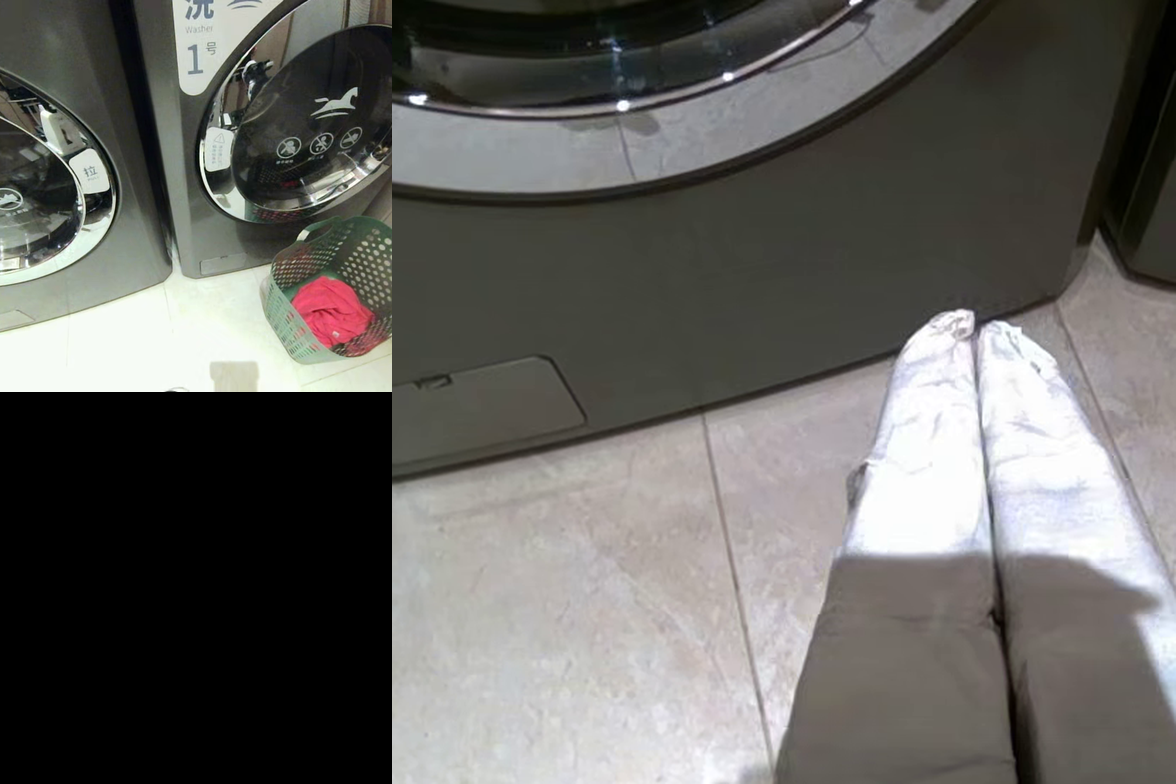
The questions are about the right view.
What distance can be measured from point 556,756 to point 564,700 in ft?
0.133

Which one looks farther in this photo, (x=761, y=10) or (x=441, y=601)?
(x=441, y=601)

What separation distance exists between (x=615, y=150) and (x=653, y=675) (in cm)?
40.2

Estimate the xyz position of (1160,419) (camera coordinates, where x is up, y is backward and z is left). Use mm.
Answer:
(-24, -774, -327)

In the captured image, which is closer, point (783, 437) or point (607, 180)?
point (607, 180)

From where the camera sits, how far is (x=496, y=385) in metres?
0.708

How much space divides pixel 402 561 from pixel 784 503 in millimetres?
312

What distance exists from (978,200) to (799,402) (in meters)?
0.248

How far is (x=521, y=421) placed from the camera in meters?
0.757

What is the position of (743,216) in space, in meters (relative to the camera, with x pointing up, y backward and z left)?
(0.112, -0.606, 0.025)

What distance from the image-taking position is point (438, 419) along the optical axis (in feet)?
2.396

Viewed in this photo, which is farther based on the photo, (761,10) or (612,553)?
(612,553)

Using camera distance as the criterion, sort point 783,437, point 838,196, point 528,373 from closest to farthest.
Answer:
point 838,196
point 528,373
point 783,437

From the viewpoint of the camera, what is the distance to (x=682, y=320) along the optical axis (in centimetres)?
68.8

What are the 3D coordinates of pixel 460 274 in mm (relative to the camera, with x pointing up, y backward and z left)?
(71, -595, 197)

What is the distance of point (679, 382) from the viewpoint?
0.759 m

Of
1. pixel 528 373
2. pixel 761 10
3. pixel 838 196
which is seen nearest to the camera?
pixel 761 10

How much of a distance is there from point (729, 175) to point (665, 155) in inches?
1.82

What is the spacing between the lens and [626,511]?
2.571 ft

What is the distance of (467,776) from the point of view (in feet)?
2.300

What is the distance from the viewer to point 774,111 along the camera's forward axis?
0.529 m

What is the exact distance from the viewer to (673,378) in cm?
75.4

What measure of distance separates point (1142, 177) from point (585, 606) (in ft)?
1.880
